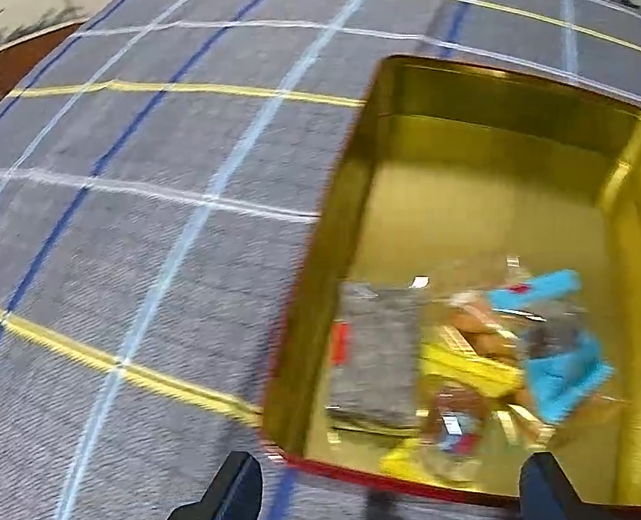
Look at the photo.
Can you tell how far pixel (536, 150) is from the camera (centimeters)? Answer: Somewhere near 28.0 cm.
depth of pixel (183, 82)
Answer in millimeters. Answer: I'd say 365 mm.
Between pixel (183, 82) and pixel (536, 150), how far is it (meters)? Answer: Around 0.275 m.
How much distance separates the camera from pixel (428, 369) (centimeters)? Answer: It's about 18.1 cm away.
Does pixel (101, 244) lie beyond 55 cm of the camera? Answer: No.
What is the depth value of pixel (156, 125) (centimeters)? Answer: Maybe 33.3 cm.
